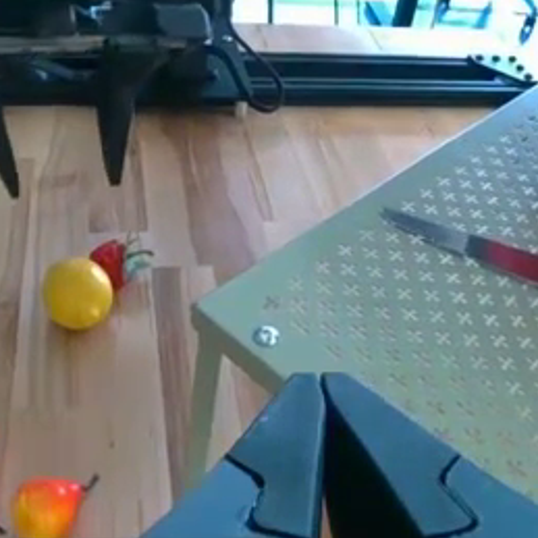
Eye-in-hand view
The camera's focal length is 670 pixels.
<question>If a hand at the photo's centre reaches for the lemon, does it go left or right? Return JSON.</question>
<answer>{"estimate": "left"}</answer>
<question>Suppose a robot drags the lemon a little to the right. Relative to the image, is that away from the centre or toward the centre? Return JSON.</question>
<answer>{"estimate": "toward the centre"}</answer>
